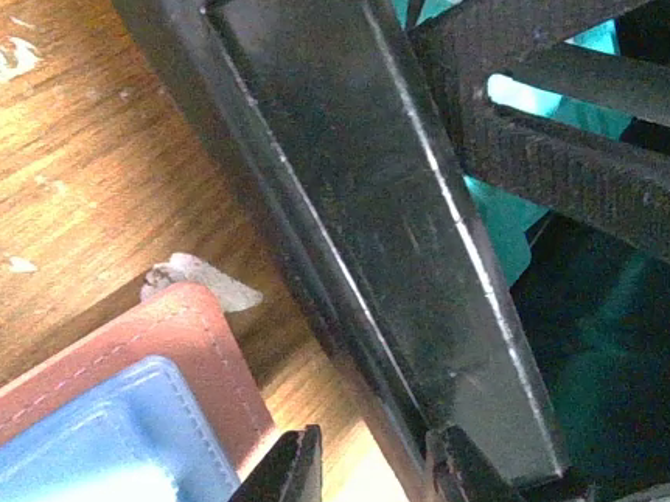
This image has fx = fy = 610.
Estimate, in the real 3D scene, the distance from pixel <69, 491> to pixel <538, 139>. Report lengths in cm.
Approximately 7.6 centimeters.
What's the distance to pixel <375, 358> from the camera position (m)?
Approximately 0.092 meters.
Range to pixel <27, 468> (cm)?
Approximately 8.0 centimeters.
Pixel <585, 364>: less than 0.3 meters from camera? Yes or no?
Yes.
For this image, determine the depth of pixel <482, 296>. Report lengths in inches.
Approximately 3.4 inches.
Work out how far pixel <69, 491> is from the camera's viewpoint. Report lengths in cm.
Approximately 8.1 centimeters.
